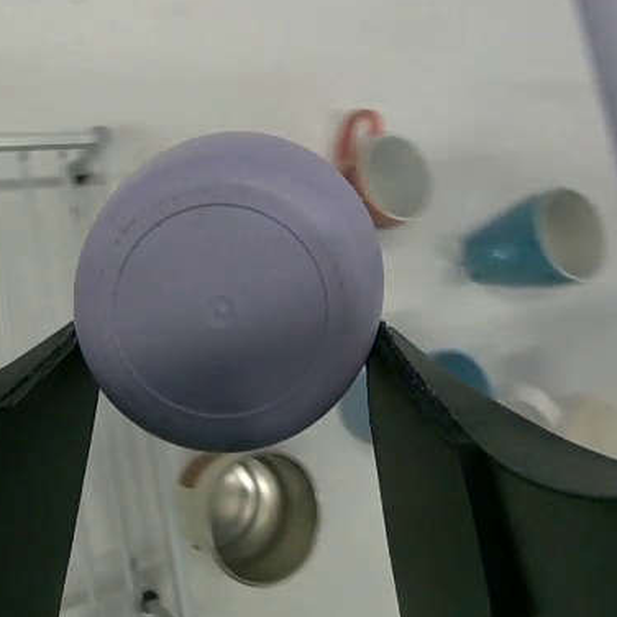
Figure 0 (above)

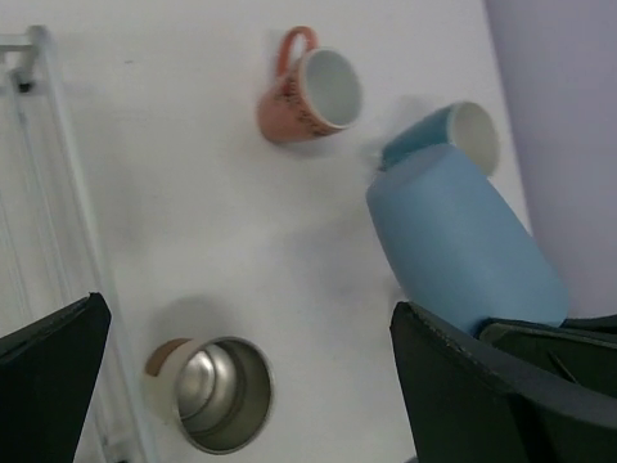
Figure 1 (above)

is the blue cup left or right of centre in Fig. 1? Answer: Right.
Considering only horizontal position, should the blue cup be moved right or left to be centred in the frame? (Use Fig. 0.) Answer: Left.
